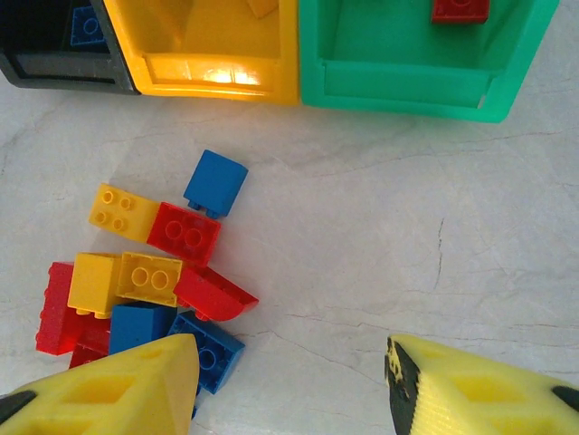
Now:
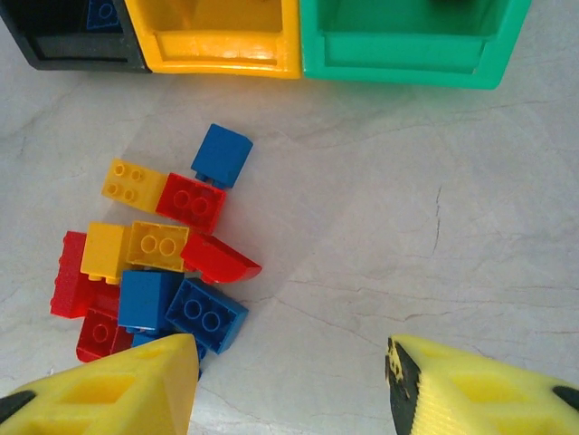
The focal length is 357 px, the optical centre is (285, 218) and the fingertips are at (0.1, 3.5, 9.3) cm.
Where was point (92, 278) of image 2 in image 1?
[80, 312]
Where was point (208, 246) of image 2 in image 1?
[202, 282]
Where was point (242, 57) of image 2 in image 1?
[237, 83]
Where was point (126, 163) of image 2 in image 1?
[114, 190]
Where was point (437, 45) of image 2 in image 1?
[442, 79]
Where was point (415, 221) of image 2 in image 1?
[417, 255]
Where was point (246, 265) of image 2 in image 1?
[242, 299]
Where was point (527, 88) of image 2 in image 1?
[531, 119]
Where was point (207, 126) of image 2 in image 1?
[200, 152]
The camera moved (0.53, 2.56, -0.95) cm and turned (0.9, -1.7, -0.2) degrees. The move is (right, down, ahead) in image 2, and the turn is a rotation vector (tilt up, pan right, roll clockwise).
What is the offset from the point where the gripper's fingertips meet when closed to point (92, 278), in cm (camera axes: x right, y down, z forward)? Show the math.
Same point in image 1: (80, 312)
Lens distortion: small
Corrected for the turn = (80, 312) rotated by (-0.9, 1.7, 0.2) degrees = (93, 316)
Parallax in y = 316 - 278 = 38 px
Pixels from centre = 316 - 218 = 98 px
Depth = (focal length * move down - pixels from centre * move ahead) / parallax = (357 * 2.56 - 98 * (-0.95)) / 38 = (913.92 - (-93.1)) / 38 = 1007.02 / 38 = 26.5 cm
Right of the camera = (x - centre x) * depth / focal length = (92 - 285) * 26.5 / 357 = -14.3 cm
Down from the camera = (y - centre y) * depth / focal length = (278 - 218) * 26.5 / 357 = 4.5 cm
Offset = (right, down, depth) - fingertips = (-14.3, 4.5, 26.5) - (0.1, 3.5, 9.3) = (-14.4, 1.0, 17.2) cm
If I closed now, would that point be between the fingertips? no
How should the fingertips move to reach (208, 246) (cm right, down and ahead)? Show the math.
Same point in image 1: (202, 282)
Lens distortion: small
Corrected for the turn = (202, 282) rotated by (-0.9, 1.7, 0.2) degrees = (213, 287)
Parallax in y = 287 - 246 = 41 px
Pixels from centre = 287 - 218 = 69 px
Depth = (focal length * move down - pixels from centre * move ahead) / parallax = (357 * 2.56 - 69 * (-0.95)) / 41 = (913.92 - (-65.55)) / 41 = 979.47 / 41 = 23.9 cm
Right of the camera = (x - centre x) * depth / focal length = (208 - 285) * 23.9 / 357 = -5.2 cm
Down from the camera = (y - centre y) * depth / focal length = (246 - 218) * 23.9 / 357 = 1.9 cm
Offset = (right, down, depth) - fingertips = (-5.2, 1.9, 23.9) - (0.1, 3.5, 9.3) = (-5.3, -1.6, 14.6) cm
If I closed now, would that point be between the fingertips? no
